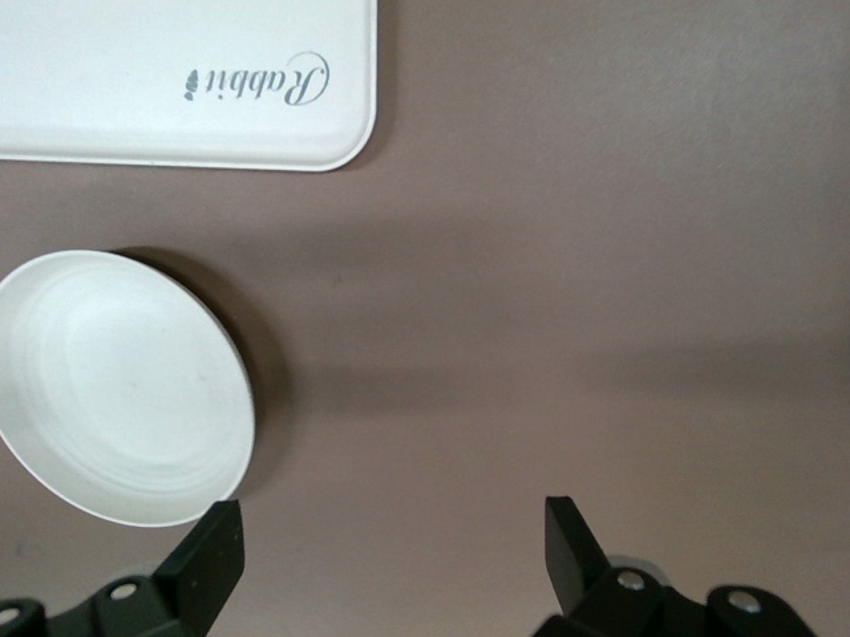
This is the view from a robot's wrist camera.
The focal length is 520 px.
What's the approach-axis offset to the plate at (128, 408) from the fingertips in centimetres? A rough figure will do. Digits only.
20
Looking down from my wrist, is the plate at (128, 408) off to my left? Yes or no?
yes
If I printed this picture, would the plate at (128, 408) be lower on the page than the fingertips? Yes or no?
no
